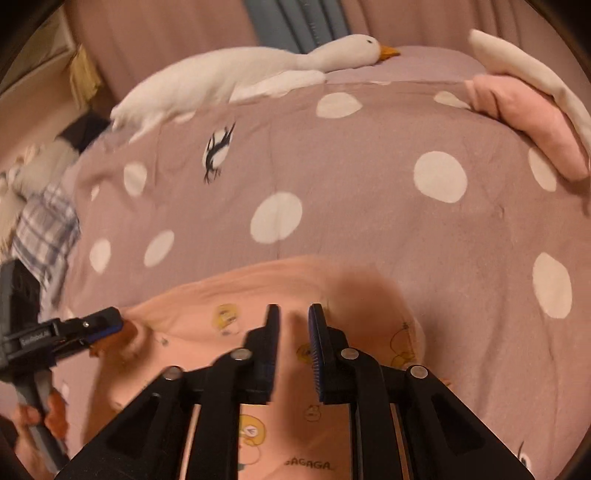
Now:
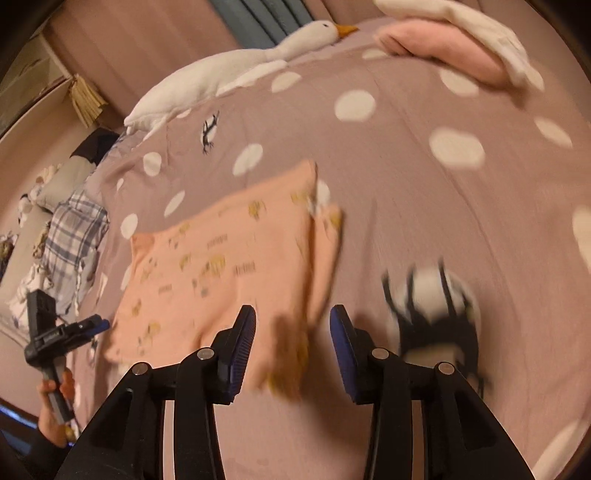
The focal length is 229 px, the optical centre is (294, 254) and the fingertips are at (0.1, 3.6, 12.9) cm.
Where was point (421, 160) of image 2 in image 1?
[518, 285]
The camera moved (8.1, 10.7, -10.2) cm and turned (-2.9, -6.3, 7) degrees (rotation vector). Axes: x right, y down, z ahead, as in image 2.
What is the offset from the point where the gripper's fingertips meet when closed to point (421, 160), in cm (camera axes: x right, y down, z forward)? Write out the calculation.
Match in image 1: (518, 285)
Lens distortion: too large to triangulate
Depth by eye ~ 19.7 cm
Right of the camera ~ 13.2 cm
Down from the camera ~ -9.8 cm
From the fingertips = (right, down, depth) - fingertips = (13.2, -9.8, 19.7) - (0.1, 3.6, 12.9) = (13.1, -13.4, 6.8) cm
Is that point where the fingertips would close? no
